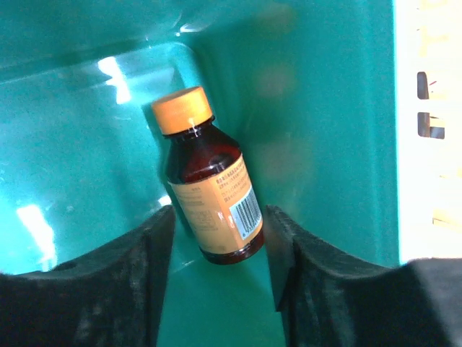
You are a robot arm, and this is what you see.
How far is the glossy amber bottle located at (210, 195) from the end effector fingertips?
About 0.01m.
